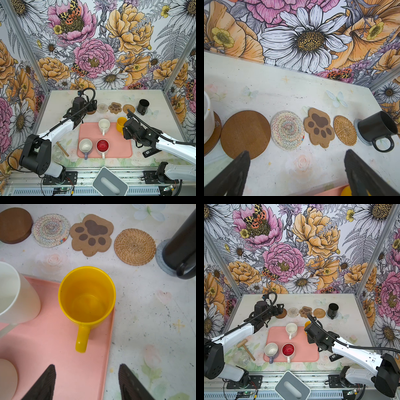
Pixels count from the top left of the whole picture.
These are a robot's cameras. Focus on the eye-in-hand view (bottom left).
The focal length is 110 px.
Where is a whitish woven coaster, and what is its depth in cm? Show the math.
Position in the image: (50, 230)
Edge pixels: (34, 238), (68, 221)
Span in pixels = √((68 − 34)² + (238 − 221)²) = 38 px
Real span ≈ 10.5 cm
Distance from the camera = focal length × real span / span in pixels = 110 × 10.5 / 38 = 30.4 cm
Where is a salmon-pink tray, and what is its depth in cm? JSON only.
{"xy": [43, 345], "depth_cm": 23.2}
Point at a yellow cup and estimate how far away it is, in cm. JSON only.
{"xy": [86, 295], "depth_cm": 24.5}
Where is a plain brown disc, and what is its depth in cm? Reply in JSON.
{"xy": [12, 225], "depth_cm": 30.1}
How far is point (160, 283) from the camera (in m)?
0.265
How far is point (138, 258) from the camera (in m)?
0.277
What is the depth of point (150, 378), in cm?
21.7
